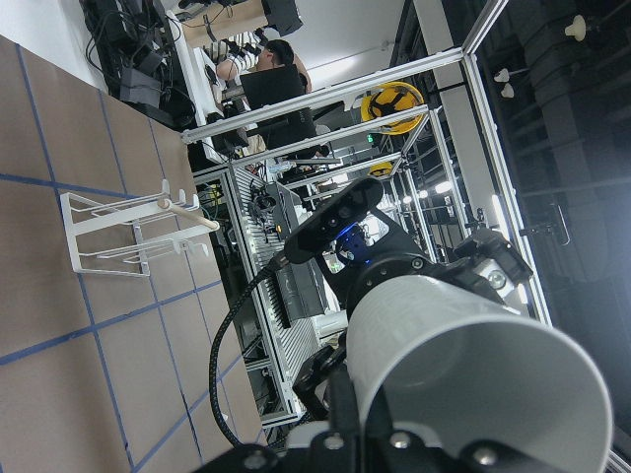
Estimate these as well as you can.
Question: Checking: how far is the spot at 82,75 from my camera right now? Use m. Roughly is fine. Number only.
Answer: 1.05

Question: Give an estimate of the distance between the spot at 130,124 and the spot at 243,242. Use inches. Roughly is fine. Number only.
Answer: 37

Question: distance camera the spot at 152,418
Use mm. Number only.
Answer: 826

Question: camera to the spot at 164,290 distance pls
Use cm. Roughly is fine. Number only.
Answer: 101

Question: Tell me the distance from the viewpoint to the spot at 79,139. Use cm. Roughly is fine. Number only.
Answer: 84

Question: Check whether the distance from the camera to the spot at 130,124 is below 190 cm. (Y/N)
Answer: Y

